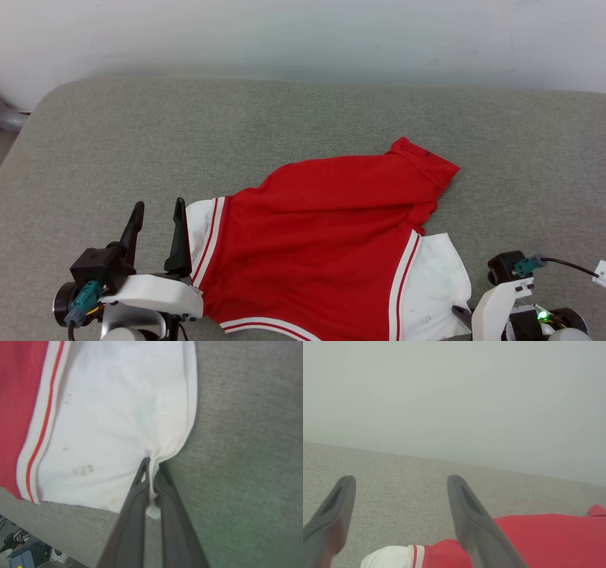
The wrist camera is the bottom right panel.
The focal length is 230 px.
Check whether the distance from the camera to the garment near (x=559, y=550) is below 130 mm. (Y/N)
N
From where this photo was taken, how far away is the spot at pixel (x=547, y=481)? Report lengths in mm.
approximately 502 mm
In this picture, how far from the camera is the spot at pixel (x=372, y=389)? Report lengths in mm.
approximately 575 mm
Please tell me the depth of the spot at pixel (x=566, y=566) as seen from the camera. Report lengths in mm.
approximately 272 mm
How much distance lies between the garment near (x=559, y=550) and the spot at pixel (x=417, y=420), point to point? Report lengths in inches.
approximately 17.9 in
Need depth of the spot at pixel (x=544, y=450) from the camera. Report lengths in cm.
approximately 71.2 cm
